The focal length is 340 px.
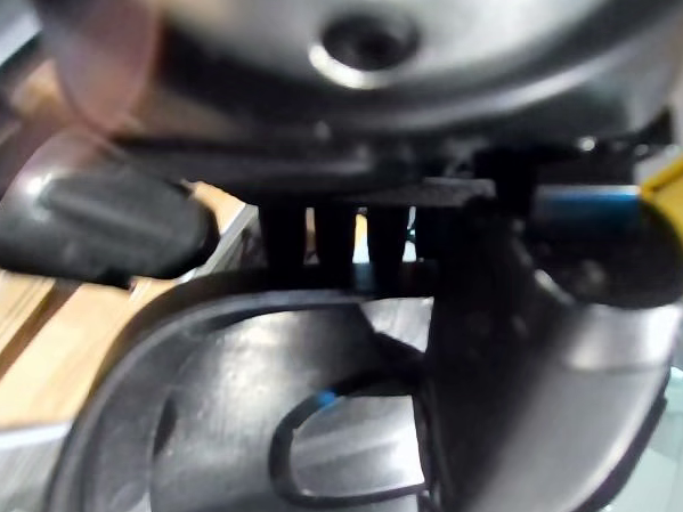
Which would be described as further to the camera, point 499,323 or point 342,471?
point 342,471

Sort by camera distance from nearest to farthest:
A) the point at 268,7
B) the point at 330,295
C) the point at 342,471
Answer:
1. the point at 268,7
2. the point at 330,295
3. the point at 342,471

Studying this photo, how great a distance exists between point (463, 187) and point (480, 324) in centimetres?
2.3

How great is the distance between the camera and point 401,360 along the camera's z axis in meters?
0.10

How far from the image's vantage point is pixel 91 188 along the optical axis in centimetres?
21.9

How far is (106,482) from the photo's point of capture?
0.08 metres

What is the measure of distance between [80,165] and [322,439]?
21.9cm

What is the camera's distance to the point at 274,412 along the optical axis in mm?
99

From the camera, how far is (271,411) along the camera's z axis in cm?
9.8

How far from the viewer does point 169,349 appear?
84 mm

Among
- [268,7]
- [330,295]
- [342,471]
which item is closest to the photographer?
[268,7]

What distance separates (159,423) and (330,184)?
0.08m

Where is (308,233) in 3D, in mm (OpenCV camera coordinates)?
(-9, -6, 96)

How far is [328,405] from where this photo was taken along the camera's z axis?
3.95 inches

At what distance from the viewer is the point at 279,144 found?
53 millimetres

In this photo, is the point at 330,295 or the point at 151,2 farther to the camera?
the point at 330,295

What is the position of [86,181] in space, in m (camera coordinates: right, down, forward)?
(-0.156, -0.045, 0.218)

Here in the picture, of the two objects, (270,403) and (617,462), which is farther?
(270,403)

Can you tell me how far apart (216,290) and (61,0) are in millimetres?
56

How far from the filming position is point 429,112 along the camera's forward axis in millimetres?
49

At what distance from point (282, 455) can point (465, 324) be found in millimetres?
78

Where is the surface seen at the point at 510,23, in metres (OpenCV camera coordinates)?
(0.020, -0.027, 0.040)

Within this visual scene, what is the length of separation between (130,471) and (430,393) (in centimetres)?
8.0
